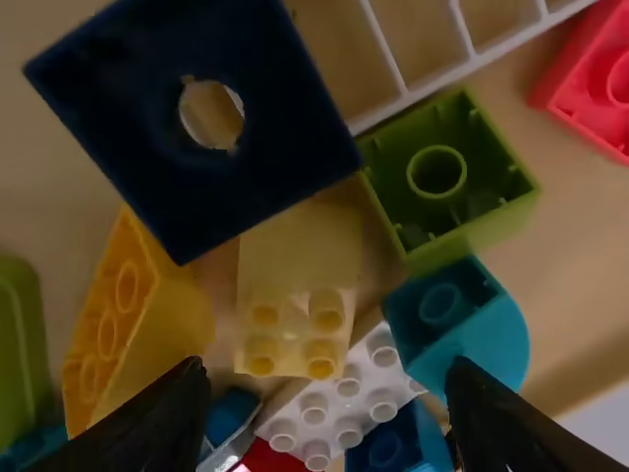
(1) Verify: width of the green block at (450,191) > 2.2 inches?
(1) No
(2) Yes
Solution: (1)
